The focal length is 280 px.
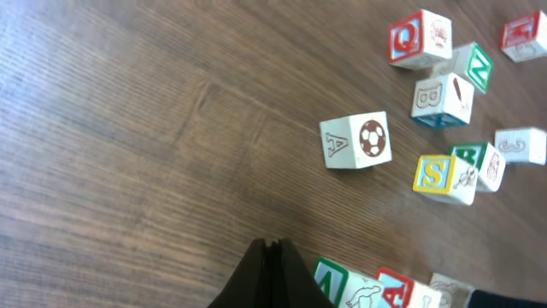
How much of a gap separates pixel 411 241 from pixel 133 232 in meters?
0.20

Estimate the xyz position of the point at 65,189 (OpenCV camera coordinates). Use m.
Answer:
(-0.092, 0.015, 0.121)

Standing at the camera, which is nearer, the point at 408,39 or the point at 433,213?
the point at 408,39

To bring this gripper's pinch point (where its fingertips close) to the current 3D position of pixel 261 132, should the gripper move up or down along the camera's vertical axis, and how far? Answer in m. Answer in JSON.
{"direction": "up", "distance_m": 0.047}

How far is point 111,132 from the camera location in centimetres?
12.9

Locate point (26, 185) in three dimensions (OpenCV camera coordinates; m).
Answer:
(-0.104, 0.013, 0.115)

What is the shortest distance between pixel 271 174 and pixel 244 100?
0.05 metres

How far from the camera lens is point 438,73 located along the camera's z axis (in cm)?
22.8

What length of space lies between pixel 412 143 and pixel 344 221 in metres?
0.09

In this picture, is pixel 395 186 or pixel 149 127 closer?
pixel 149 127

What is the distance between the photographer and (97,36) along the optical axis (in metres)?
0.13

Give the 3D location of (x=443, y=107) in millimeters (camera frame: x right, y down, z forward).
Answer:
(121, -34, 196)

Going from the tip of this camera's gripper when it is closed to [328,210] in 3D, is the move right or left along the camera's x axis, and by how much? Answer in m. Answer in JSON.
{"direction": "right", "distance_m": 0.037}

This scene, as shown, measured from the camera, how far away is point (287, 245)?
8.4cm

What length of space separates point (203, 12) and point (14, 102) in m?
0.10

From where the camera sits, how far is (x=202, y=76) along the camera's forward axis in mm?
149

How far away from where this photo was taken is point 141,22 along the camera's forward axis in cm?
13.6

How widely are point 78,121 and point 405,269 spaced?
0.24 metres

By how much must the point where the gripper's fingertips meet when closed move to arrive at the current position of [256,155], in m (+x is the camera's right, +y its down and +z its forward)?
(-0.009, -0.033, 0.066)

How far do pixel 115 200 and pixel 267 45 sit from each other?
0.12 meters

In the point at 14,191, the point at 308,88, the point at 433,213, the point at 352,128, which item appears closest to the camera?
the point at 14,191

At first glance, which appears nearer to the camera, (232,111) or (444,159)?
(232,111)

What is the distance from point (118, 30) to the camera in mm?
131

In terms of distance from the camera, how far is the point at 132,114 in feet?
0.44

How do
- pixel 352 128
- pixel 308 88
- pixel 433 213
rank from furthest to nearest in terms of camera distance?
pixel 433 213 → pixel 308 88 → pixel 352 128

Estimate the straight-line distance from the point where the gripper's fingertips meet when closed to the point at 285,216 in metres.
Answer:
0.07

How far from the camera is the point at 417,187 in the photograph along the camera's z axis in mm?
217
